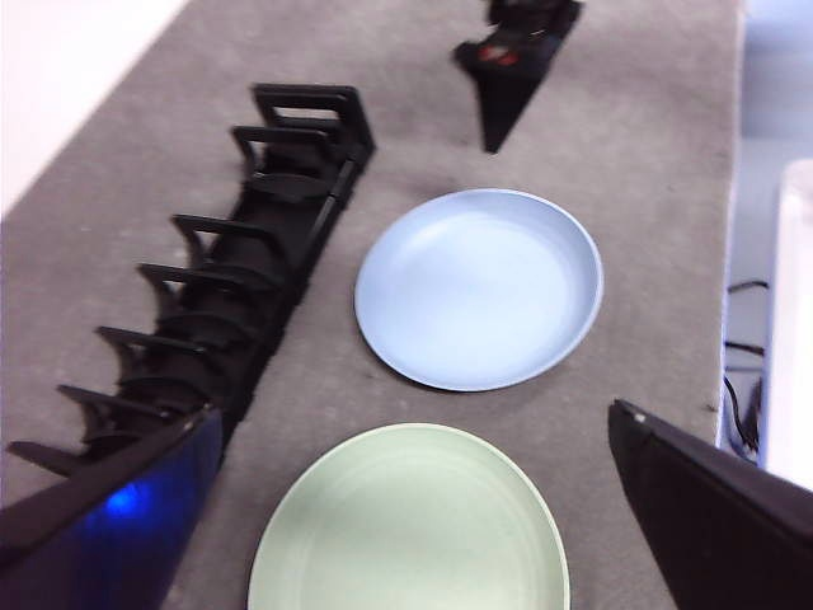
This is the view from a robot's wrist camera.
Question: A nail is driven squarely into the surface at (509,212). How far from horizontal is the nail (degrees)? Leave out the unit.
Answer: 52

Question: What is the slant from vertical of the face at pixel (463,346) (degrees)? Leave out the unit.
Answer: 89

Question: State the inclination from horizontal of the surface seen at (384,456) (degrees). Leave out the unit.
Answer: 31

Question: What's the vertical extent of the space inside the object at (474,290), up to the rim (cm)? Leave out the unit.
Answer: 1.8

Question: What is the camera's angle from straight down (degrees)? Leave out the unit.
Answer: 35

